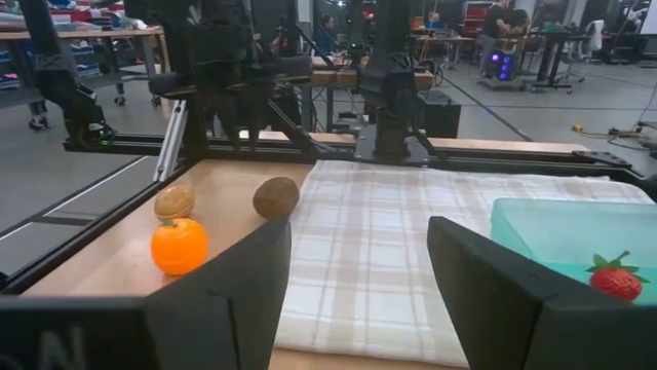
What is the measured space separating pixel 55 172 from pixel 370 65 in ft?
9.814

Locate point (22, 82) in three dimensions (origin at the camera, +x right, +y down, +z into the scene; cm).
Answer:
(-286.8, -93.9, 309.4)

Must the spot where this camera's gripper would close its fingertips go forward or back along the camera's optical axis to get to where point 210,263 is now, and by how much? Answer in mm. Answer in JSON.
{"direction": "back", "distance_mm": 36}

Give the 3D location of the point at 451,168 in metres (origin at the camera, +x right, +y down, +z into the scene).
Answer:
(0.210, -0.025, 0.560)

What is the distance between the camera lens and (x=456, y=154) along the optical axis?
59.2 centimetres

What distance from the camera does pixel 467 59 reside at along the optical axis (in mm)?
5069

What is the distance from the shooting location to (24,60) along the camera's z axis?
9.925ft

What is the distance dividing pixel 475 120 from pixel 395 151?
3.561m

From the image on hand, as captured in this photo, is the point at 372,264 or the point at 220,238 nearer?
the point at 372,264

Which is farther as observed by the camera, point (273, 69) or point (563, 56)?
point (563, 56)

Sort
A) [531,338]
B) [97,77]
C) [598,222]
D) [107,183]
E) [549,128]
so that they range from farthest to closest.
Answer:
[97,77]
[549,128]
[107,183]
[598,222]
[531,338]

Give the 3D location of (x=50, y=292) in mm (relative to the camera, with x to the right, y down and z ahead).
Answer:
(-261, 104, 311)

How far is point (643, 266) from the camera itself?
33.3 centimetres

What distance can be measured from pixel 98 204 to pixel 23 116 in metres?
3.178

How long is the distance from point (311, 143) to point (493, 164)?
312 millimetres

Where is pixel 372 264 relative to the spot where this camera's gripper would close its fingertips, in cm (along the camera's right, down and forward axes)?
(3.6, 6.5, 23.1)

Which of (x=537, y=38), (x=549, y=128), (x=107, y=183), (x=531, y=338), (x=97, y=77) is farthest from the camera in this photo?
(x=537, y=38)

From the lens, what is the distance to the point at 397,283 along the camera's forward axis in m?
0.316

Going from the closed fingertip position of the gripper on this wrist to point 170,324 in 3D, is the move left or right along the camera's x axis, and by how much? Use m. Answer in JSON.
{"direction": "left", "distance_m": 0.030}

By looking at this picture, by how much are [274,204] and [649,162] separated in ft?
12.027

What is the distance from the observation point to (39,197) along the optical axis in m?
2.185

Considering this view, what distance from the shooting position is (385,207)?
0.448 metres

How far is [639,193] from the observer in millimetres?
463

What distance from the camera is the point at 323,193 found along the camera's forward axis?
482 mm

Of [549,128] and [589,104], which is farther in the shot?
[589,104]

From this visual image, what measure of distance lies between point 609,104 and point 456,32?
2.201 metres

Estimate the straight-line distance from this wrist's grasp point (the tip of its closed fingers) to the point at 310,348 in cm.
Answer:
18.0
